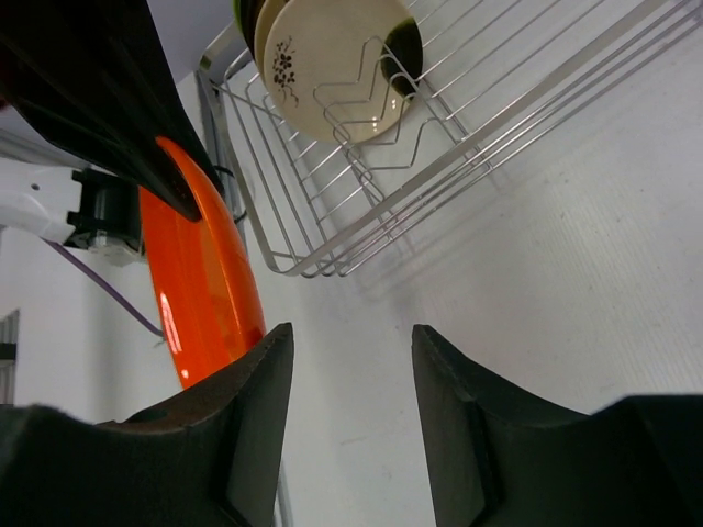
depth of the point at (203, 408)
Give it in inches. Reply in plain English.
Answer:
From the lens, the point at (203, 408) is about 3.0in away.
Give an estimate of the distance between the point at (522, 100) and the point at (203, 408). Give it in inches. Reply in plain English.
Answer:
Measured point to point, the point at (522, 100) and the point at (203, 408) are 11.5in apart.
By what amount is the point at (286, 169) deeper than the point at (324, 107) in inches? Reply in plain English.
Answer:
The depth gap between the point at (324, 107) and the farther point at (286, 169) is 3.5in.
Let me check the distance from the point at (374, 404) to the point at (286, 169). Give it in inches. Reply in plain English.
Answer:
The 3D distance between the point at (374, 404) and the point at (286, 169) comes to 11.4in.
